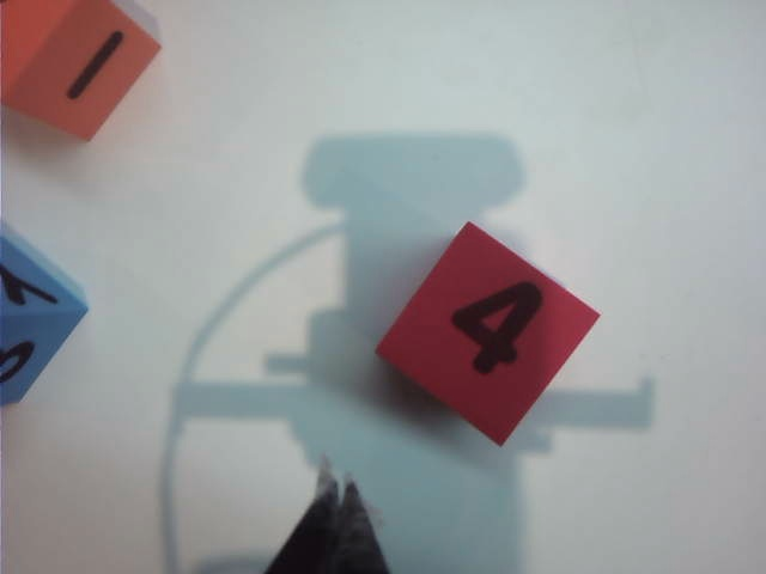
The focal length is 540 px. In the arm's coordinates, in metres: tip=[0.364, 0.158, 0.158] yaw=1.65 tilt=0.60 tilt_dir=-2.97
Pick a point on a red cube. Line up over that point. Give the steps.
Red cube: pixel (487, 329)
Where the gripper would land: (391, 390)
Gap right in the image ≈ 0.033 m
Gap up in the image ≈ 0.027 m
Image right, in the arm's axes = (cos(yaw), sin(yaw)) = (cos(1.65), sin(1.65)) = (-0.079, 0.997)
Image up, in the arm's axes = (-sin(yaw), cos(yaw)) = (-0.997, -0.079)
Move = gap right × image right + gap up × image up = 0.033 × (-0.079, 0.997) + 0.027 × (-0.997, -0.079) = (-0.030, 0.031) m
Goal = tip + move = (0.364, 0.158) + (-0.030, 0.031) = (0.334, 0.189) m
Length of the move = √((-0.030)² + 0.031²) = 0.043 m
Lined up before moving (within 0.02 m)? 0.043 ≥ 0.02, so no
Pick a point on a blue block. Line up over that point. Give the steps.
Blue block: pixel (43, 305)
Where the gripper would land: (391, 390)
Gap right in the image ≈ -0.130 m
Gap up in the image ≈ 0.031 m
Image right, in the arm's axes = (cos(yaw), sin(yaw)) = (cos(1.65), sin(1.65)) = (-0.079, 0.997)
Image up, in the arm's axes = (-sin(yaw), cos(yaw)) = (-0.997, -0.079)
Move = gap right × image right + gap up × image up = -0.130 × (-0.079, 0.997) + 0.031 × (-0.997, -0.079) = (-0.021, -0.132) m
Goal = tip + move = (0.364, 0.158) + (-0.021, -0.132) = (0.343, 0.026) m
Length of the move = √((-0.021)² + (-0.132)²) = 0.134 m
Lined up before moving (within 0.02 m)? 0.134 ≥ 0.02, so no
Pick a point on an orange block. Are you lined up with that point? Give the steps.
Orange block: pixel (76, 54)
Where the gripper would land: (391, 390)
Gap right in the image ≈ -0.111 m
Gap up in the image ≈ 0.120 m
Image right, in the arm's axes = (cos(yaw), sin(yaw)) = (cos(1.65), sin(1.65)) = (-0.079, 0.997)
Image up, in the arm's axes = (-sin(yaw), cos(yaw)) = (-0.997, -0.079)
Move = gap right × image right + gap up × image up = -0.111 × (-0.079, 0.997) + 0.120 × (-0.997, -0.079) = (-0.111, -0.120) m
Goal = tip + move = (0.364, 0.158) + (-0.111, -0.120) = (0.253, 0.038) m
Length of the move = √((-0.111)² + (-0.120)²) = 0.163 m
Lined up (within 0.02 m)? 0.163 ≥ 0.02, so no
